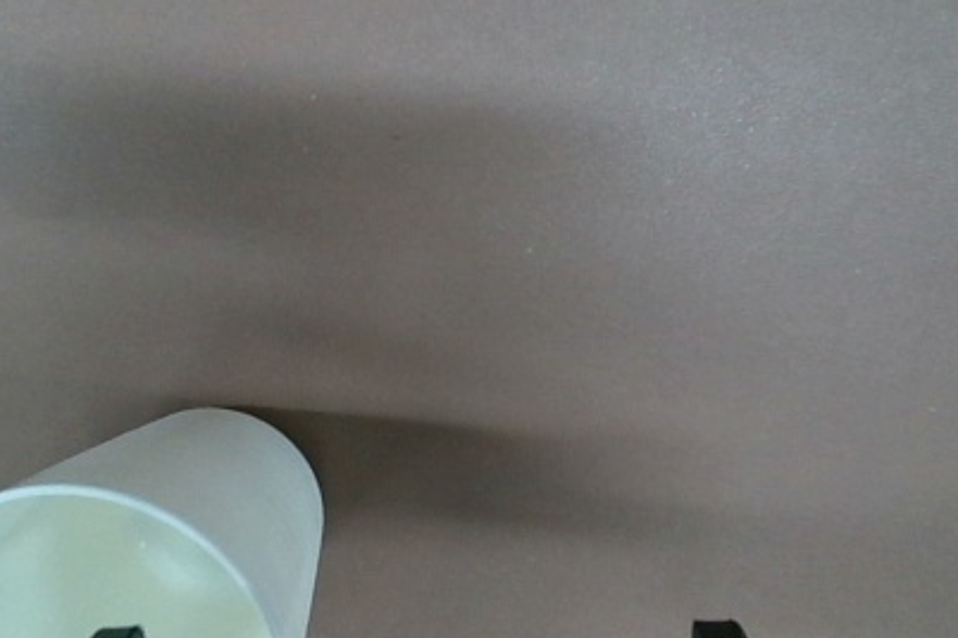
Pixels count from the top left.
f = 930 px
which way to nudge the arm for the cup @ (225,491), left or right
left

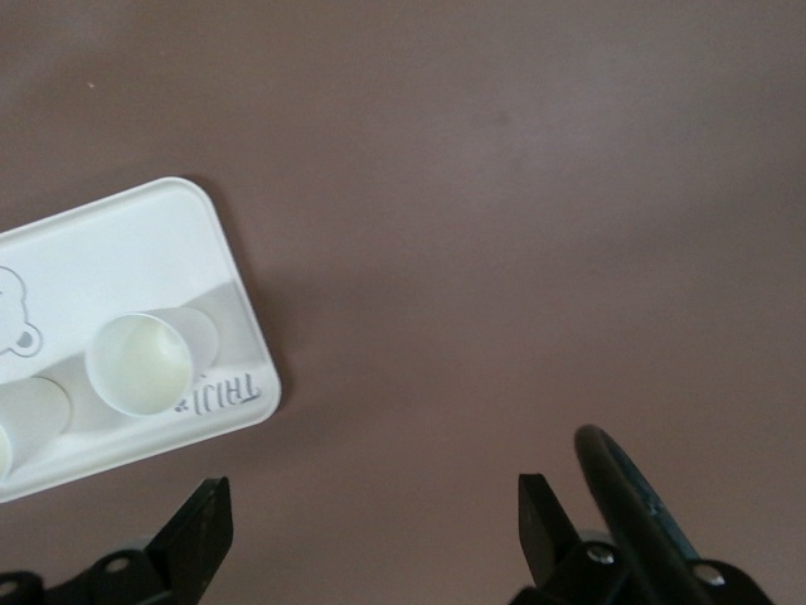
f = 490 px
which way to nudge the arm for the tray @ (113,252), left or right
left

